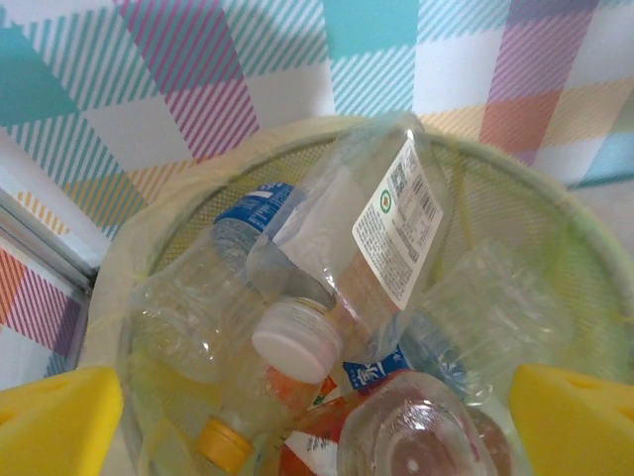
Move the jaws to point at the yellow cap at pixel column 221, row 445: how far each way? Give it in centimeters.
4.8 cm left, 11.6 cm down.
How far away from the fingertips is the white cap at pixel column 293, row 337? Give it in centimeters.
7.7 cm.
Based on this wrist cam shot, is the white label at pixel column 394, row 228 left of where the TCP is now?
No.
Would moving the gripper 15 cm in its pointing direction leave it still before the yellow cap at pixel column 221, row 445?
No.
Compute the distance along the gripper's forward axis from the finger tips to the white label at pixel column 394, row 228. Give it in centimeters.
12.9 cm.
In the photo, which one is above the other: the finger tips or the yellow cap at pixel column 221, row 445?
The finger tips.
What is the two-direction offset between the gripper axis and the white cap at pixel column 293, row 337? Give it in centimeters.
0.8 cm left, 4.0 cm down.
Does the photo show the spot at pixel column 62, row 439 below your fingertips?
Yes.
